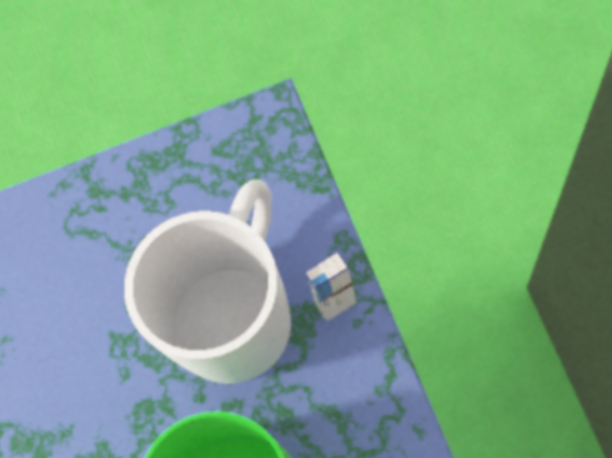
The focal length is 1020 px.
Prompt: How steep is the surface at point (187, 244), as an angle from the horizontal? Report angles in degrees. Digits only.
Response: 89

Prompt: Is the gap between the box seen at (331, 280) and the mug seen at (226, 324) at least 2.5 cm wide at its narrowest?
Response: No.

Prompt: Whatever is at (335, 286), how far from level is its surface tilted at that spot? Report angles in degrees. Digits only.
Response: 89

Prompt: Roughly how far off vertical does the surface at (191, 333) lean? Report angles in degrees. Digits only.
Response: 90

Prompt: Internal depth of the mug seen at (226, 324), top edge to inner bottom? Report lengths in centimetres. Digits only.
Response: 8.2

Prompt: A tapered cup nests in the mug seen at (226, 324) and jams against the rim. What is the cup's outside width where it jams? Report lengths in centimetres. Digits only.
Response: 7.1

